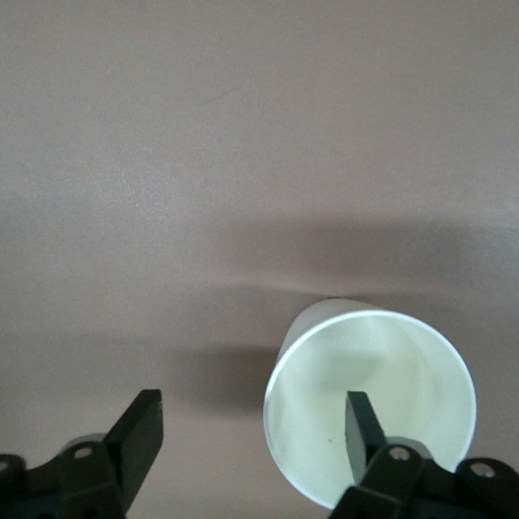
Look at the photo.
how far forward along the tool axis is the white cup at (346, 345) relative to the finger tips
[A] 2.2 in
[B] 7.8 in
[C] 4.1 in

[A]

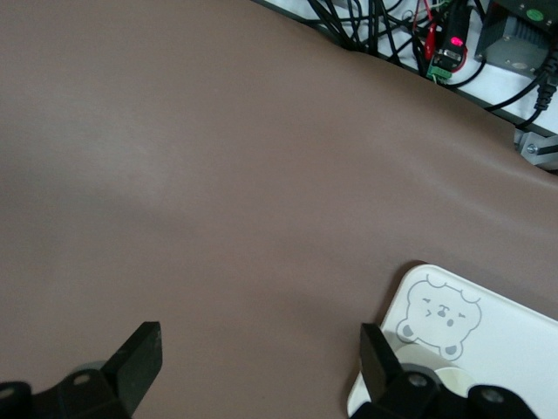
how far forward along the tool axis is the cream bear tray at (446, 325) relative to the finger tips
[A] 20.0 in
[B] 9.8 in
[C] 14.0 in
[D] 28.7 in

[B]

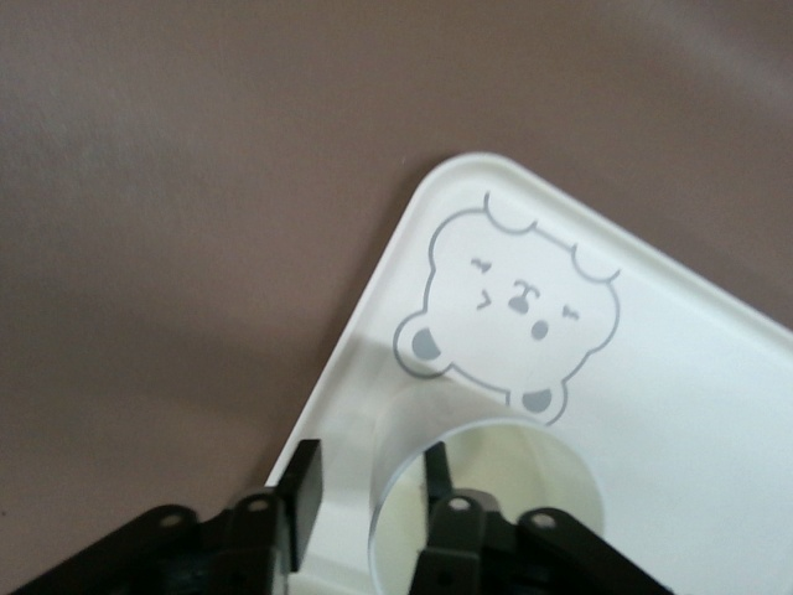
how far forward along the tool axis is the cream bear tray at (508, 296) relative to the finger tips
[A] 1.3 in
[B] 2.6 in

[B]

